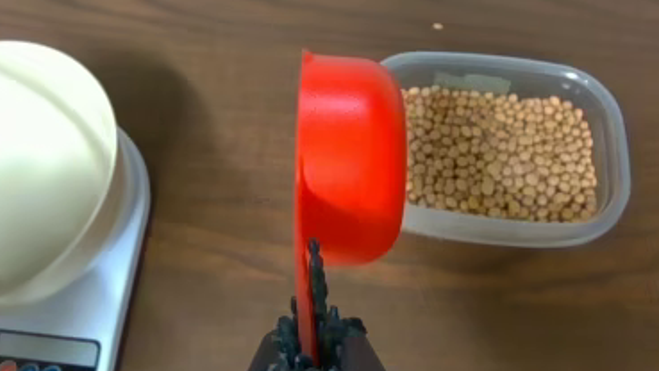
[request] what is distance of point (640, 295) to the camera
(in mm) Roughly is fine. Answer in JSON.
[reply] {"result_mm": 384}
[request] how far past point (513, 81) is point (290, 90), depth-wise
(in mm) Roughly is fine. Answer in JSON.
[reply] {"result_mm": 70}
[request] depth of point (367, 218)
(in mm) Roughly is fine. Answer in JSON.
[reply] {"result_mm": 140}
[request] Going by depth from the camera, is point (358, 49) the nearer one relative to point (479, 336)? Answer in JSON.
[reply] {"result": false}
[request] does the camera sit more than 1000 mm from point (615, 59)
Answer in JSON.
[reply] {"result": false}
